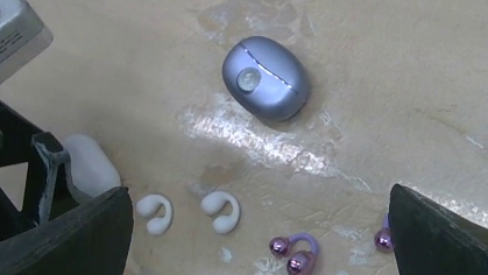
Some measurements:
Query: check: width of the purplish-grey case < 30 mm? Answer in JSON.
Result: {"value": false}
Query: Tell me how far into the scene the purplish-grey case sits, measured from the camera. I need it in mm. A rough figure will do. Answer in JSON.
Result: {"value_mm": 293}
